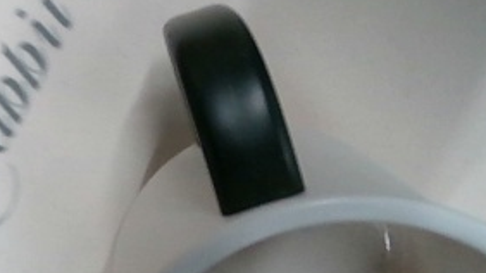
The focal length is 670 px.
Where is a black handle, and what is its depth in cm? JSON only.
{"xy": [218, 59], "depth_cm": 12.3}
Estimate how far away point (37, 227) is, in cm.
20.3
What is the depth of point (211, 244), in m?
0.113
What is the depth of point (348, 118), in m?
0.206
